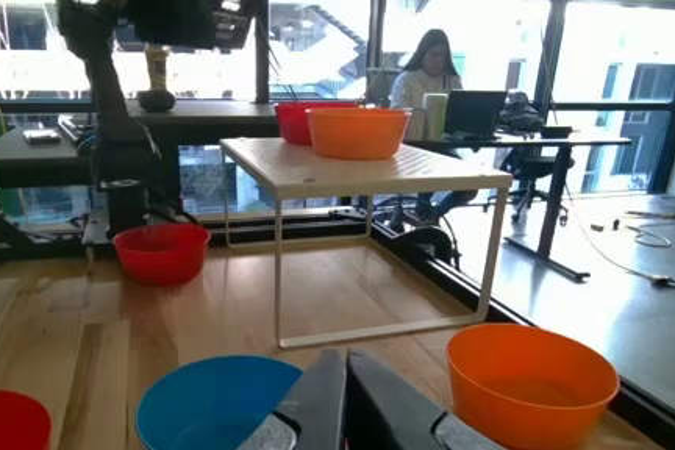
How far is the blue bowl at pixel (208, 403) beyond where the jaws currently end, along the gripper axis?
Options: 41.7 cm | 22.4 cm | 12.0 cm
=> 22.4 cm
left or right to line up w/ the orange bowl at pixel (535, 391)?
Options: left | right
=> right
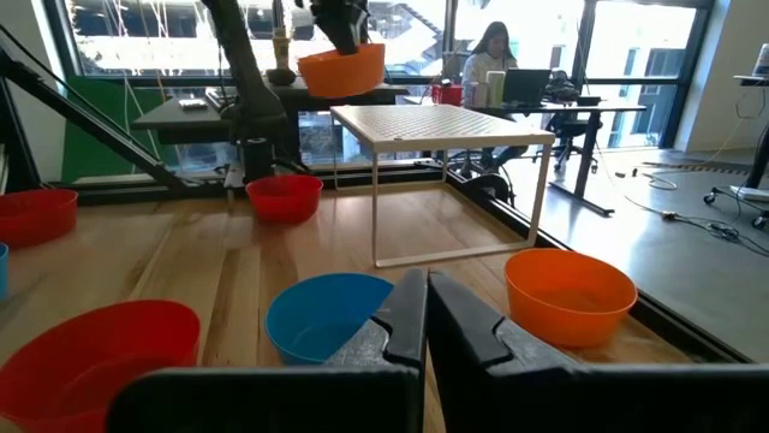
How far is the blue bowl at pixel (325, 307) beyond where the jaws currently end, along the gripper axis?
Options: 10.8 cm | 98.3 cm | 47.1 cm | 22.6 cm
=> 22.6 cm
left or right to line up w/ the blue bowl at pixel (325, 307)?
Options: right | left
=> left
